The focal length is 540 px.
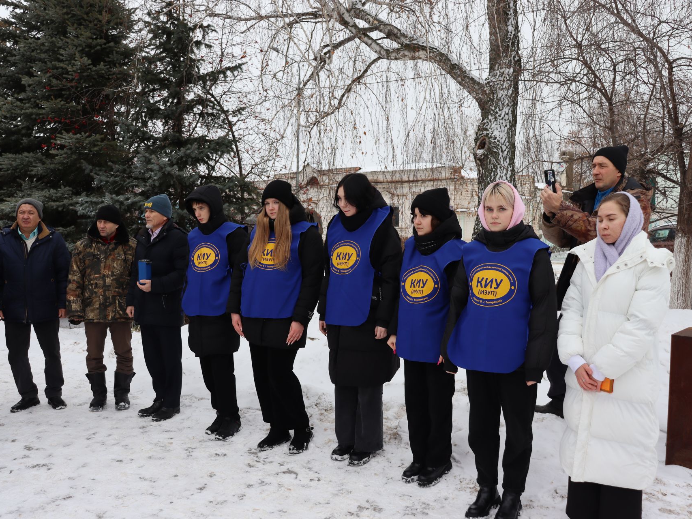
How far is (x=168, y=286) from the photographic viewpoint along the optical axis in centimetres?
465

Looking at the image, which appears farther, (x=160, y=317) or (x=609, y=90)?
(x=609, y=90)

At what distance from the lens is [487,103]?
217 inches

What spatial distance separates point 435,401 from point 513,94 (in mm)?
3563

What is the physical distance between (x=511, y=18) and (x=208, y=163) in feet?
16.0

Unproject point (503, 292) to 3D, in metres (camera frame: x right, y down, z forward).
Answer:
(0.86, 0.18, 2.94)

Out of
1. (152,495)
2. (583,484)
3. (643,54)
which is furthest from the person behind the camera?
(643,54)

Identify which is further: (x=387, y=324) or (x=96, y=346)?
(x=96, y=346)

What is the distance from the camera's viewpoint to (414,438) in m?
3.53

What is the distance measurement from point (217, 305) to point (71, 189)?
6211 millimetres

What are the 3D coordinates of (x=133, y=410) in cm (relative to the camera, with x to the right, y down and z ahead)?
(-200, 143, 503)

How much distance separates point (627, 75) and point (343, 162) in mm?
3758

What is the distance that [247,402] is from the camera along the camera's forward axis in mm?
5125

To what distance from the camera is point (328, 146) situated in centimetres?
552

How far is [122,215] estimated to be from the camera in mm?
8189

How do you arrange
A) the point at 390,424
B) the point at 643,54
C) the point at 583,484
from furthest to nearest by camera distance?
the point at 643,54
the point at 390,424
the point at 583,484

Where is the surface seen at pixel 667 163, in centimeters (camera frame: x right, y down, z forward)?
(425, -127, 712)

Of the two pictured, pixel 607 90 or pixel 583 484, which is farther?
pixel 607 90

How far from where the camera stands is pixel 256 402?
5125 mm

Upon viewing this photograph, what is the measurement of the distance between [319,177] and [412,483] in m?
3.46

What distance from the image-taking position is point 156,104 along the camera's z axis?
8.15 metres

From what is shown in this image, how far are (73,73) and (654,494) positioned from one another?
9641 mm

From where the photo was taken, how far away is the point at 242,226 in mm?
4454
